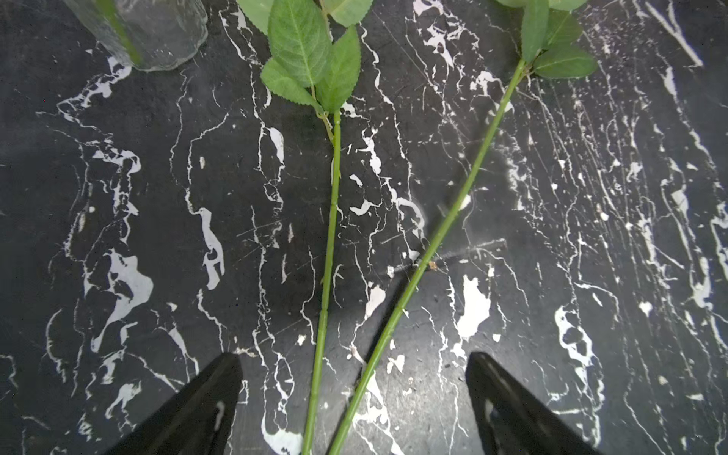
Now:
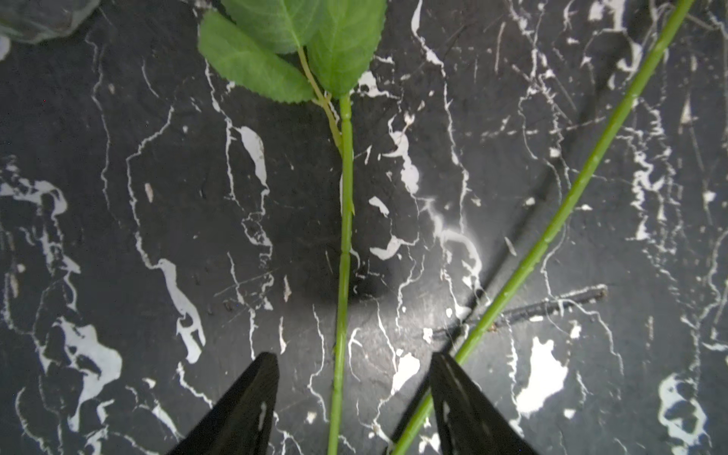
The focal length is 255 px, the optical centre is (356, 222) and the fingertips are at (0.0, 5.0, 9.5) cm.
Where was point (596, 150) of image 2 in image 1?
[479, 153]
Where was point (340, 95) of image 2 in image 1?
[334, 110]
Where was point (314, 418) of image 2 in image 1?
[304, 340]
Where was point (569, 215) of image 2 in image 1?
[474, 192]
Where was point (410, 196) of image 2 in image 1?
[376, 175]
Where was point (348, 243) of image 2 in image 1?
[336, 201]
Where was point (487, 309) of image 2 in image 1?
[428, 248]
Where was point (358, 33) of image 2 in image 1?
[345, 77]
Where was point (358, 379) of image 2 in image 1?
[340, 306]
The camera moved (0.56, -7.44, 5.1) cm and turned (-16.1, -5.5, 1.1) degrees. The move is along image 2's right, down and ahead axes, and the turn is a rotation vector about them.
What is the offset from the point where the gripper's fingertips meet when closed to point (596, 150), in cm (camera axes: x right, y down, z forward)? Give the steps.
In image 1: (479, 153)
Lens distortion: small
With the camera's turn undone = (479, 153) rotated by (16.1, 5.5, -1.1) degrees = (528, 57)
Disparity in y = 57 - 150 = -93 px
Pixels from centre = 57 - 222 = -165 px
Depth = (focal length * move down - pixels from centre * move ahead) / disparity = (255 * (-7.44) - (-165) * 5.1) / (-93) = (-1897.2 - (-841.5)) / (-93) = -1055.7 / (-93) = 11.4 cm
Right of the camera ≈ 10.8 cm
Down from the camera ≈ -3.0 cm
From the fingertips = (right, down, depth) - fingertips = (10.8, -3.0, 11.4) - (0.0, 5.0, 9.5) = (10.8, -8.0, 1.9) cm
Is that point where the fingertips would close? no
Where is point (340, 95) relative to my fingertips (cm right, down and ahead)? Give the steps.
In image 1: (334, 110)
Lens distortion: small
With the camera's turn undone = (334, 110) rotated by (16.1, 5.5, -1.1) degrees = (354, 11)
Disparity in y = 11 - 95 = -84 px
Pixels from centre = 11 - 222 = -211 px
Depth = (focal length * move down - pixels from centre * move ahead) / disparity = (255 * (-7.44) - (-211) * 5.1) / (-84) = (-1897.2 - (-1076.1)) / (-84) = -821.1 / (-84) = 9.8 cm
Right of the camera ≈ -0.6 cm
Down from the camera ≈ -4.5 cm
From the fingertips = (right, down, depth) - fingertips = (-0.6, -4.5, 9.8) - (0.0, 5.0, 9.5) = (-0.6, -9.5, 0.3) cm
Is that point where the fingertips would close? no
